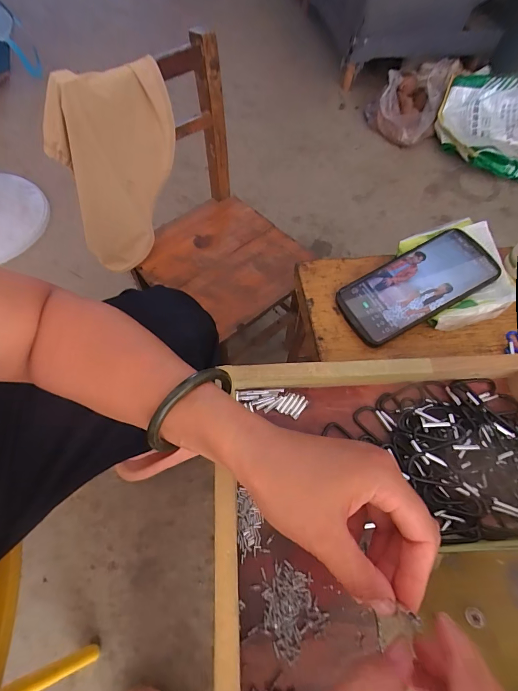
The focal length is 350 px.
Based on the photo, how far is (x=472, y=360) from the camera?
32.2cm

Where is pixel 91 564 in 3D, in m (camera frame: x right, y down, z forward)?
(-0.332, 0.436, 0.688)

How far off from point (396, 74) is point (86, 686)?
2080 mm

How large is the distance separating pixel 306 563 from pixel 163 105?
2.070 feet

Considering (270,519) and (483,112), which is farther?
(483,112)

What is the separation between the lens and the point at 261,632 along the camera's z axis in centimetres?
24.6

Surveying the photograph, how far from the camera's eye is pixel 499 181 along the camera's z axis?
1.365m

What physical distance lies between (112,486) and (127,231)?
0.536m

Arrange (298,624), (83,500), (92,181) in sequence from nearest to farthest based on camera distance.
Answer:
(298,624)
(92,181)
(83,500)

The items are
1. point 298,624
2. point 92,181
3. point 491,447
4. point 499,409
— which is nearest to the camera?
point 298,624

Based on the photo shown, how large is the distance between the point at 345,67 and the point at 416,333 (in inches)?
65.27

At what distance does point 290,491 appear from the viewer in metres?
0.186

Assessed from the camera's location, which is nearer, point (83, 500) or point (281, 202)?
point (83, 500)

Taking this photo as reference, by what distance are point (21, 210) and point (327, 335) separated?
3.977ft

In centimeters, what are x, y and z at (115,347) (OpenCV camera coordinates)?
(-11.0, 0.2, 26.6)

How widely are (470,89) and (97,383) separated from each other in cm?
186.9

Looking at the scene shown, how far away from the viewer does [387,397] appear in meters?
0.328

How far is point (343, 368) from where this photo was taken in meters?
0.313

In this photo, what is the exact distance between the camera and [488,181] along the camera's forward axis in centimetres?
134.7

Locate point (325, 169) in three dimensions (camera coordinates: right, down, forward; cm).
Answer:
(25.2, -66.1, 129.9)

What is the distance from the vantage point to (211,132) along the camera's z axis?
64.1 cm

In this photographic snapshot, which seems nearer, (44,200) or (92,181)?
(92,181)

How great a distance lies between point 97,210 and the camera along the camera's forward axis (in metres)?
0.565
